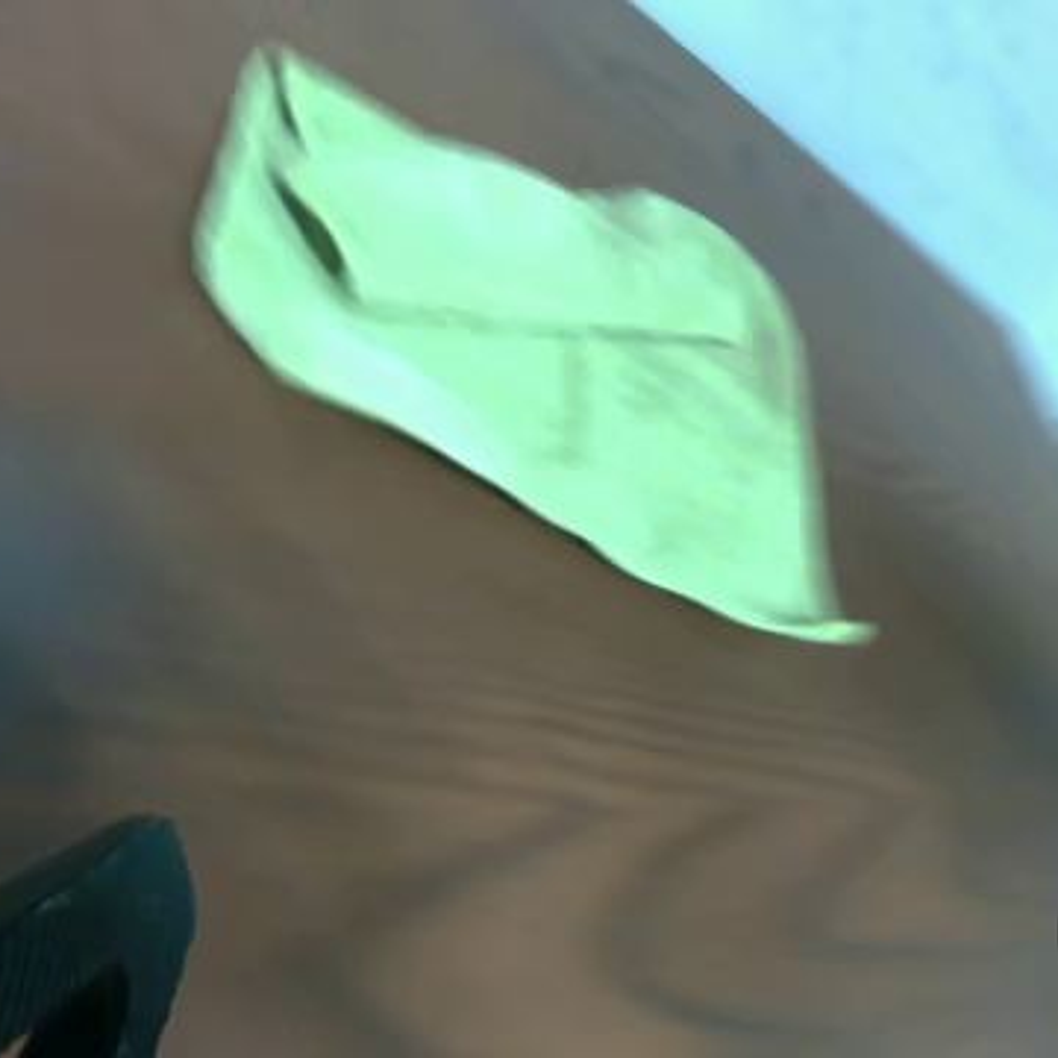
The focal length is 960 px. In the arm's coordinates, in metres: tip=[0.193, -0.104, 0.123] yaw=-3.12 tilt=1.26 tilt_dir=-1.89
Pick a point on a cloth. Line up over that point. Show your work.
Cloth: at (548, 324)
Going straight down, the gripper lands at: (60, 1037)
Gap right in the picture: about 0.091 m
Gap up in the picture: about 0.265 m
Picture right, in the arm's axes = (cos(yaw), sin(yaw)) = (cos(-3.12), sin(-3.12)) = (-1.000, -0.022)
Picture up, in the arm's axes = (-sin(yaw), cos(yaw)) = (0.022, -1.000)
Move = gap right * picture right + gap up * picture up = 0.091 * (-1.000, -0.022) + 0.265 * (0.022, -1.000) = (-0.085, -0.267) m
New position = tip + move = (0.193, -0.104) + (-0.085, -0.267) = (0.108, -0.371) m
Distance to move = sqrt((-0.085)^2 + (-0.267)^2) = 0.280 m
Lined up before moving (within 0.02 m)? 0.280 >= 0.02, so no
